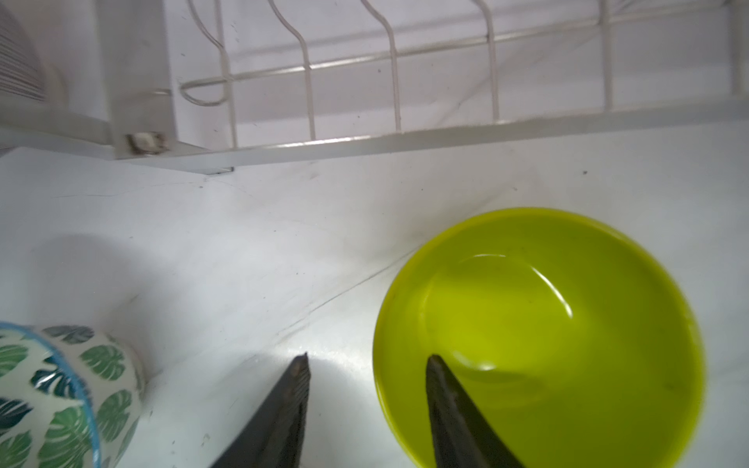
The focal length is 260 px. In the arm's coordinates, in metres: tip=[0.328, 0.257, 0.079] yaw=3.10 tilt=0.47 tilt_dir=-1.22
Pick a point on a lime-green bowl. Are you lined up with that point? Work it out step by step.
Lime-green bowl: pixel (559, 324)
Going straight down, the gripper lands at: (368, 350)
Gap right in the picture ≈ 0.092 m
Gap up in the picture ≈ 0.000 m
Picture right, in the arm's axes = (cos(yaw), sin(yaw)) = (cos(3.10), sin(3.10)) = (-0.999, 0.042)
Picture up, in the arm's axes = (-sin(yaw), cos(yaw)) = (-0.042, -0.999)
Move = gap right * picture right + gap up * picture up = 0.092 * (-0.999, 0.042) + 0.000 * (-0.042, -0.999) = (-0.092, 0.004) m
New position = tip + move = (0.328, 0.257) + (-0.092, 0.004) = (0.236, 0.261) m
Distance to move = sqrt((-0.092)^2 + 0.004^2) = 0.092 m
Lined up (within 0.02 m)? 0.092 >= 0.02, so no
